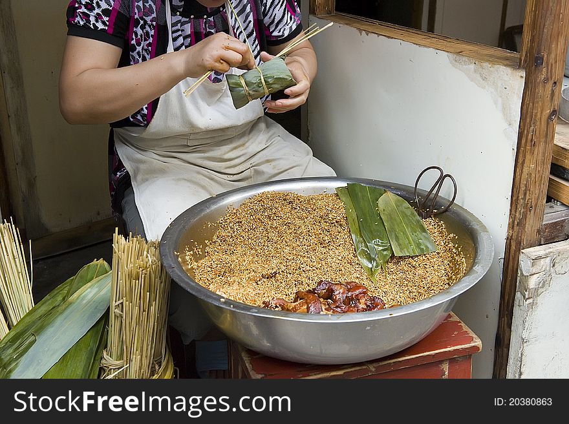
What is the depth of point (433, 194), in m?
1.75
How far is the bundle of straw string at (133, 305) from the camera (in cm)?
156.2
